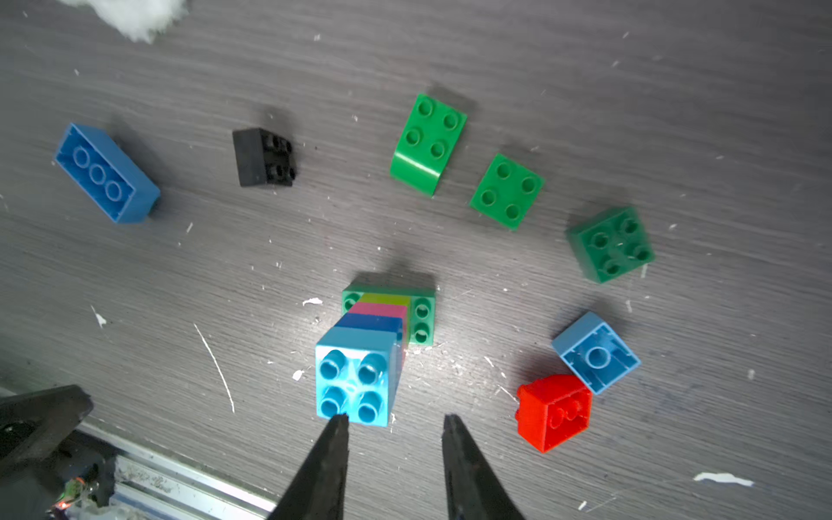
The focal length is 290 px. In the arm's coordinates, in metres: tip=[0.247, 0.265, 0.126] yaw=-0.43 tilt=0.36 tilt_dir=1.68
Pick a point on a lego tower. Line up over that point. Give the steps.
Lego tower: at (356, 377)
Spot straight below the gripper: (432, 320)
Error right in the picture ~ -0.024 m
Error up in the picture ~ 0.003 m
Picture right, in the arm's axes = (cos(yaw), sin(yaw)) = (cos(-0.43), sin(-0.43)) = (0.909, -0.417)
Picture up, in the arm's axes = (-sin(yaw), cos(yaw)) = (0.417, 0.909)
Move = error right * picture right + error up * picture up = -0.024 * (0.909, -0.417) + 0.003 * (0.417, 0.909) = (-0.021, 0.013) m
New position = tip + move = (0.247, 0.265) + (-0.021, 0.013) = (0.226, 0.278) m
Length of the move = sqrt((-0.021)**2 + 0.013**2) = 0.025 m
Lined up before moving (within 0.02 m)? 0.025 >= 0.02, so no
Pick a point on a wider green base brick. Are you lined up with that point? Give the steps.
Wider green base brick: at (424, 316)
Spot straight below the gripper: (432, 320)
Error right in the picture ~ -0.005 m
Error up in the picture ~ 0.003 m
Picture right, in the arm's axes = (cos(yaw), sin(yaw)) = (cos(-0.43), sin(-0.43)) = (0.909, -0.417)
Picture up, in the arm's axes = (-sin(yaw), cos(yaw)) = (0.417, 0.909)
Move = error right * picture right + error up * picture up = -0.005 * (0.909, -0.417) + 0.003 * (0.417, 0.909) = (-0.003, 0.005) m
New position = tip + move = (0.247, 0.265) + (-0.003, 0.005) = (0.244, 0.270) m
Length of the move = sqrt((-0.003)**2 + 0.005**2) = 0.006 m
Lined up (within 0.02 m)? 0.006 < 0.02, so yes
